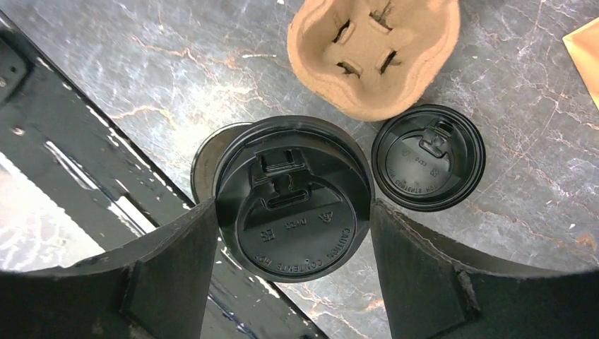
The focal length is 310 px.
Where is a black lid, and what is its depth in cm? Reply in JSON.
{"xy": [294, 190], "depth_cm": 14.3}
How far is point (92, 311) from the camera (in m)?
0.057
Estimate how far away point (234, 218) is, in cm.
14.6
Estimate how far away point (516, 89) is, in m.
0.277
